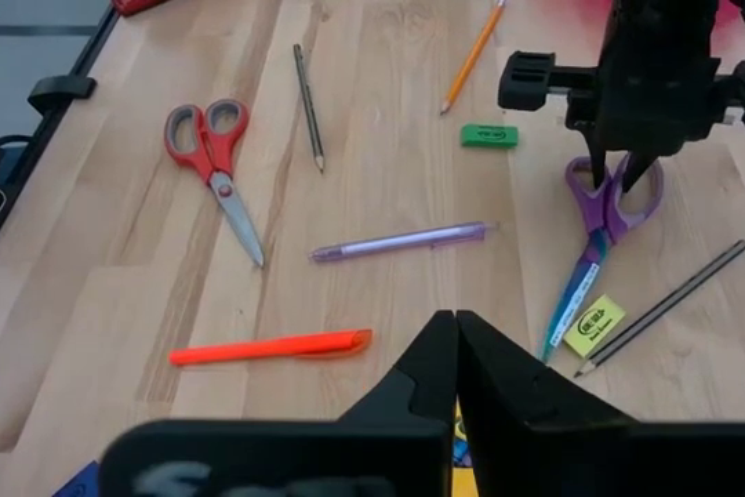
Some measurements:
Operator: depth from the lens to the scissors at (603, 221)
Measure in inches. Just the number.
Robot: 13.2
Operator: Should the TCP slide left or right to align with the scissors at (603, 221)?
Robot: right
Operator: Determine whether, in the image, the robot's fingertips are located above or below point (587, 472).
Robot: above
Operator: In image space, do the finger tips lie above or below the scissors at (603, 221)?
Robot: below
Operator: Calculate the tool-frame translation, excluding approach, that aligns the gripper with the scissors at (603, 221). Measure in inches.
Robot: right by 5.4 / down by 1.6
